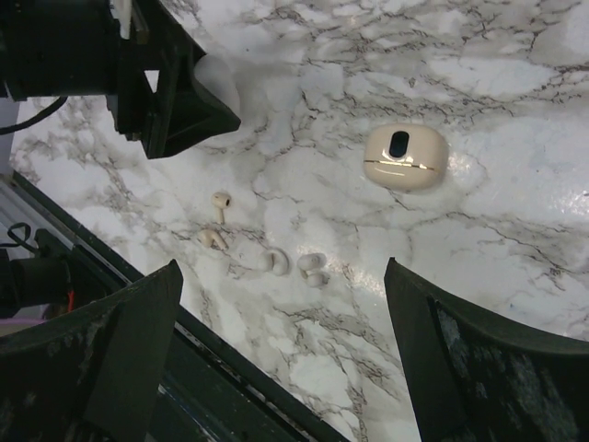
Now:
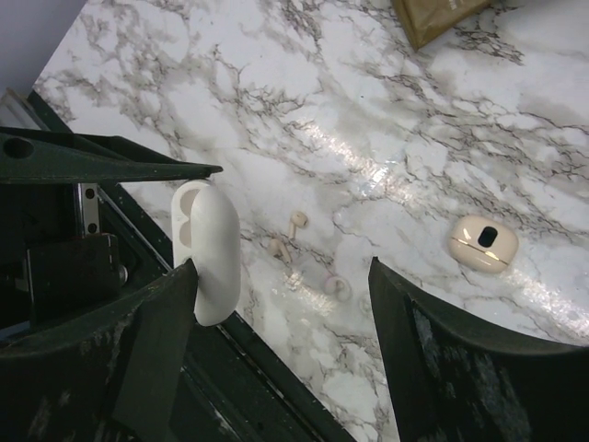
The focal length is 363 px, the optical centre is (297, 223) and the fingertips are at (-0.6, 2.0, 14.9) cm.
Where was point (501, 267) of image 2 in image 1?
[433, 176]
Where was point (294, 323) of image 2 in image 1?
[247, 313]
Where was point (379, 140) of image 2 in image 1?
[273, 87]
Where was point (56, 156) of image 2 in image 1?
out of view
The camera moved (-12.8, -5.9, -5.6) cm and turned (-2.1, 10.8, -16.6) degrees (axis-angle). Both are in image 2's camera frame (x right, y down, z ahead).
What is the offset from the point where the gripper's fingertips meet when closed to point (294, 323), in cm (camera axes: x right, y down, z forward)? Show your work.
Same point in image 1: (247, 313)
Lens distortion: small
With the camera's turn undone = (247, 313) rotated by (2.1, -10.8, 16.6) degrees = (153, 274)
Disparity in x = 153 - 294 = -141 px
Pixels from centre = 153 - 297 = -144 px
Depth = (focal length × move right - pixels from centre × move ahead) / disparity = (363 × (-12.8) - (-144) × (-5.6)) / (-141) = (-4646.4 - 806.4) / (-141) = -5452.8 / (-141) = 38.7 cm
Right of the camera ≈ -0.2 cm
Down from the camera ≈ 10.8 cm
Offset = (right, down, depth) - fingertips = (-0.2, 10.8, 38.7) - (-0.6, 2.0, 14.9) = (0.4, 8.8, 23.8) cm
Between the fingers? no
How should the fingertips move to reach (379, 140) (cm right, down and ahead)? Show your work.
Same point in image 1: (273, 87)
Lens distortion: small
With the camera's turn undone = (273, 87) rotated by (2.1, -10.8, 16.6) degrees = (247, 58)
Disparity in x = 247 - 379 = -132 px
Pixels from centre = 247 - 297 = -50 px
Depth = (focal length × move right - pixels from centre × move ahead) / disparity = (363 × (-12.8) - (-50) × (-5.6)) / (-132) = (-4646.4 - 280) / (-132) = -4926.4 / (-132) = 37.3 cm
Right of the camera = (x - centre x) × depth / focal length = (379 - 297) × 37.3 / 363 = 8.4 cm
Down from the camera = (y - centre y) × depth / focal length = (140 - 223) × 37.3 / 363 = -8.5 cm
Offset = (right, down, depth) - fingertips = (8.4, -8.5, 37.3) - (-0.6, 2.0, 14.9) = (9.0, -10.5, 22.4) cm
Between the fingers? no
